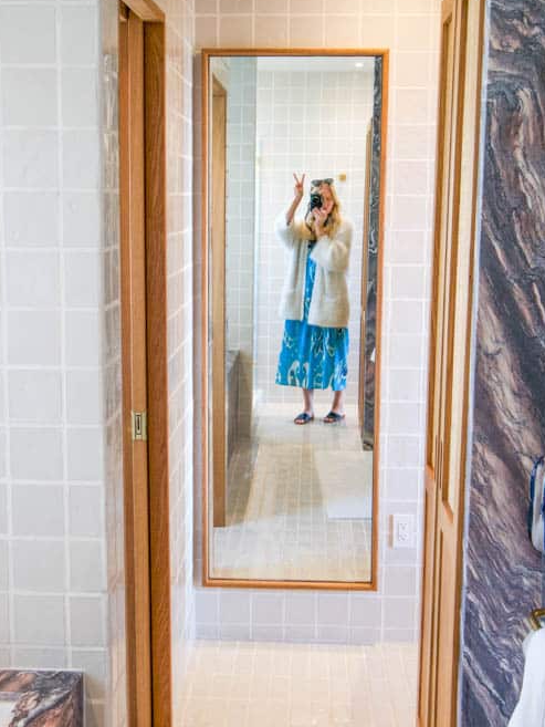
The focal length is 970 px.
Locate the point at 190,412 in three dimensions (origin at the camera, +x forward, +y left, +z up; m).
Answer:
(3.25, 0.28, -0.16)

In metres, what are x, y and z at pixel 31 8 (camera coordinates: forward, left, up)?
(1.73, 0.44, 0.64)

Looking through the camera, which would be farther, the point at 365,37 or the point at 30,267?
the point at 365,37

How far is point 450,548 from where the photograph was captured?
2214 millimetres

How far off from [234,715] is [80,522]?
1.36 metres

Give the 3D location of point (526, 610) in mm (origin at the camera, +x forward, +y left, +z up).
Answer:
(2067, -536, -520)

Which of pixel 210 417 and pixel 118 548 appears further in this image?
pixel 210 417

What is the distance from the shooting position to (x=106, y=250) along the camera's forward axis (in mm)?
1835

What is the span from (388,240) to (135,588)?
1368 mm

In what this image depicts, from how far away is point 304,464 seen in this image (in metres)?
3.38

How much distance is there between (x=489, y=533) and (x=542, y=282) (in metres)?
0.53

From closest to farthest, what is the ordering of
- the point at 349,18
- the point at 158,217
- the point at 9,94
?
the point at 9,94 < the point at 158,217 < the point at 349,18

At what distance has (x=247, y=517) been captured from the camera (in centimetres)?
343

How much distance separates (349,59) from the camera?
10.2ft

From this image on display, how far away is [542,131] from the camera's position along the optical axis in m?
1.92

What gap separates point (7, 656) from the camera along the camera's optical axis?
1933mm

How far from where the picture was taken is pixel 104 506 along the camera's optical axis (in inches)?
73.6

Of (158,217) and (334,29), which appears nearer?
(158,217)

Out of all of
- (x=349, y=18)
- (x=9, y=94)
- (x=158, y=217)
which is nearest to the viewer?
(x=9, y=94)

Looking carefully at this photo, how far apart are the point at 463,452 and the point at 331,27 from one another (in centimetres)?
165

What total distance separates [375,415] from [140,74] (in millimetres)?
1394

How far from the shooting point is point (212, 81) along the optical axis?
314cm

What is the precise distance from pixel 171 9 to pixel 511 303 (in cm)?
137
